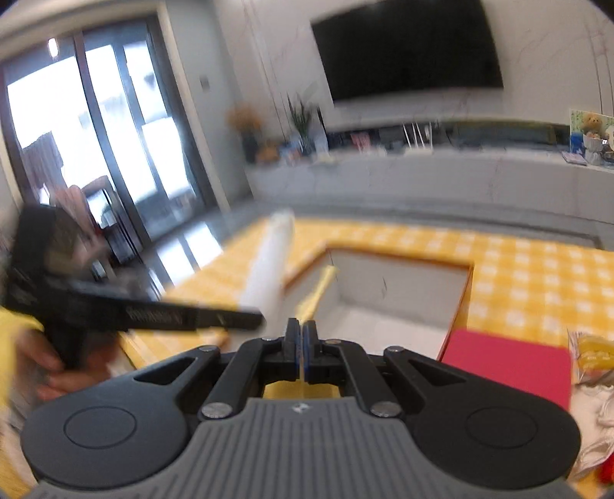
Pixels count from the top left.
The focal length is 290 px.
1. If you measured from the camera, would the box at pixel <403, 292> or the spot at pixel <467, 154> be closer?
It's the box at pixel <403, 292>.
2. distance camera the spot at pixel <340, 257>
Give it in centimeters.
It's roughly 42.0 cm from the lens.
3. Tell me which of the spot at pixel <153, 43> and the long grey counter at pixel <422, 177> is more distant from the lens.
The spot at pixel <153, 43> is more distant.
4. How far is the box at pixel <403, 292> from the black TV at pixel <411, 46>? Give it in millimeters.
Looks like 1706 mm.
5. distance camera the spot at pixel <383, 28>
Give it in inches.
It's roughly 52.0 in from the lens.
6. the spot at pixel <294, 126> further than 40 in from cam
yes
